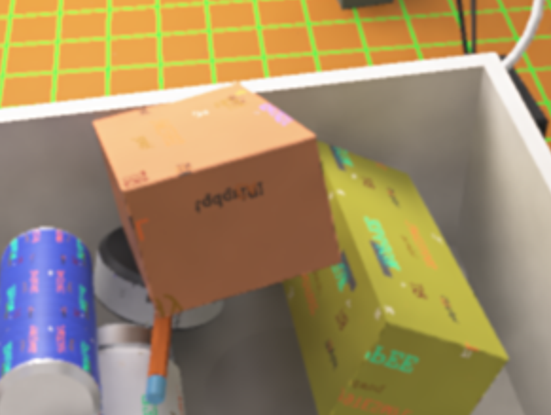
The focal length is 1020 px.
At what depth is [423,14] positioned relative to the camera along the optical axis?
988mm

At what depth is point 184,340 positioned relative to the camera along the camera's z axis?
661 millimetres

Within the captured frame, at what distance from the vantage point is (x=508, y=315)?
2.183ft

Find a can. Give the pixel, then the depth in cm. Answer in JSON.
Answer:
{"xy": [46, 342], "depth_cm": 49.2}

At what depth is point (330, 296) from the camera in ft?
1.834

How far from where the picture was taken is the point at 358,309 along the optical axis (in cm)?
52.2

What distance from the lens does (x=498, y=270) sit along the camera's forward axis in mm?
672

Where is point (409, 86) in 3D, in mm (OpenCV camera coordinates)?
(86, -77, 651)

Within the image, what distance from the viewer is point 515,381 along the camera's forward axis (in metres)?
0.667

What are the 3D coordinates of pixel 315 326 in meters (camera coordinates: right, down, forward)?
(0.022, 0.066, 0.565)

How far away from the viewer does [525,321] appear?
63.5cm
